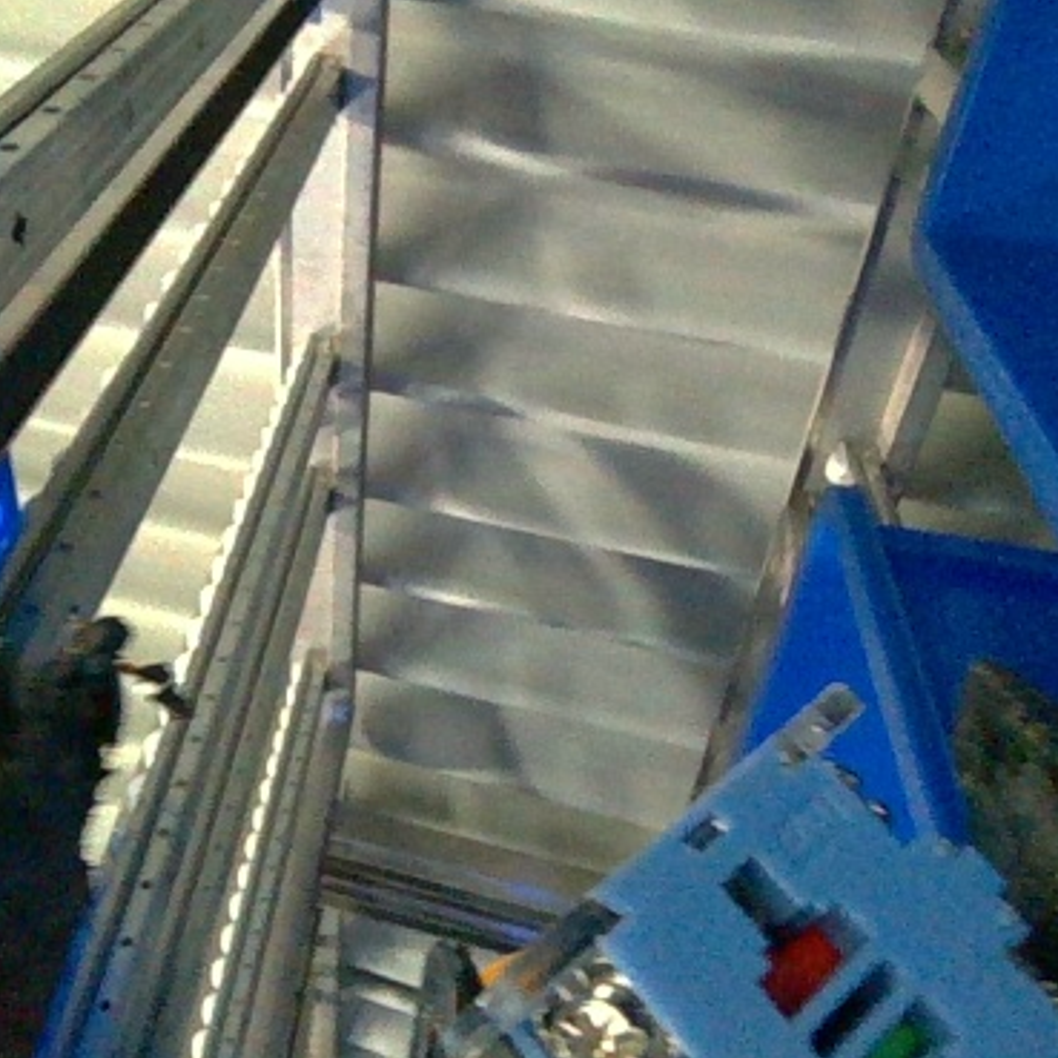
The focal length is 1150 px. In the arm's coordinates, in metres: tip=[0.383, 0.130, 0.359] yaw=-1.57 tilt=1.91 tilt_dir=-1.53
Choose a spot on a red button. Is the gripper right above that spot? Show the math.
Red button: pixel (809, 979)
Going straight down, the gripper lands at: (807, 761)
Error right in the picture ≈ -0.019 m
Error up in the picture ≈ 0.002 m
Picture right, in the arm's axes = (cos(yaw), sin(yaw)) = (cos(-1.57), sin(-1.57)) = (0.001, -1.000)
Picture up, in the arm's axes = (-sin(yaw), cos(yaw)) = (1.000, 0.001)
Move = error right * picture right + error up * picture up = -0.019 * (0.001, -1.000) + 0.002 * (1.000, 0.001) = (0.002, 0.019) m
Goal = tip + move = (0.383, 0.130) + (0.002, 0.019) = (0.385, 0.149) m
Length of the move = sqrt(0.002^2 + 0.019^2) = 0.019 m
Lined up (within 0.02 m)? 0.019 < 0.02, so yes
